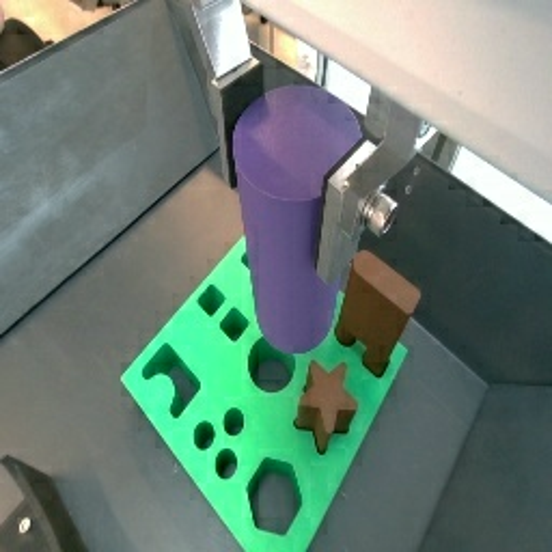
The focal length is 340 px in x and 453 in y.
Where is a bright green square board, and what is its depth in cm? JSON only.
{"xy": [212, 343], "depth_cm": 38.6}
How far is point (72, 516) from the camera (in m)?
0.354
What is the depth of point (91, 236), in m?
0.495
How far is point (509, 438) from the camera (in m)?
0.355
